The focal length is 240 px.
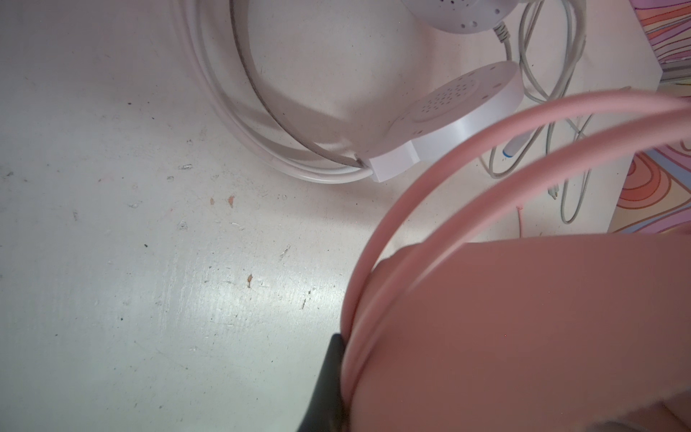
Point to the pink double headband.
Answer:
(450, 162)

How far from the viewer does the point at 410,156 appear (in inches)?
6.97

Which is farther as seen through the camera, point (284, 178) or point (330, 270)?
point (330, 270)

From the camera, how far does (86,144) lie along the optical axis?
140mm

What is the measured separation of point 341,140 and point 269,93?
6.6 centimetres

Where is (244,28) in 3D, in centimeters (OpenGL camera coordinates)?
(-6.9, 11.6, -16.3)

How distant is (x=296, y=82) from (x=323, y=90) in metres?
0.023

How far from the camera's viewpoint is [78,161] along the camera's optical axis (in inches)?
5.50

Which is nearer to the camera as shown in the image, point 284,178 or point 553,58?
point 284,178

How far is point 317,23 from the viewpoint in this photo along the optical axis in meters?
0.184

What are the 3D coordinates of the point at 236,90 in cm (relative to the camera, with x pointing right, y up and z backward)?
(-7.7, 7.9, -16.8)

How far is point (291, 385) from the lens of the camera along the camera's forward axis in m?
0.242

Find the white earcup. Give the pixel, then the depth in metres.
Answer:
(460, 104), 0.165 metres

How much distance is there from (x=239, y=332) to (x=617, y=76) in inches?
27.41

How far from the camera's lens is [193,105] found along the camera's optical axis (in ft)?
0.521

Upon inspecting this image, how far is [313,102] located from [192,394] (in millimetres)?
244

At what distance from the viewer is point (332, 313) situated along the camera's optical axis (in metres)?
0.247

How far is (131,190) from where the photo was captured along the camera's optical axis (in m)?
0.153

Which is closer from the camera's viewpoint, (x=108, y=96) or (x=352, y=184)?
(x=108, y=96)
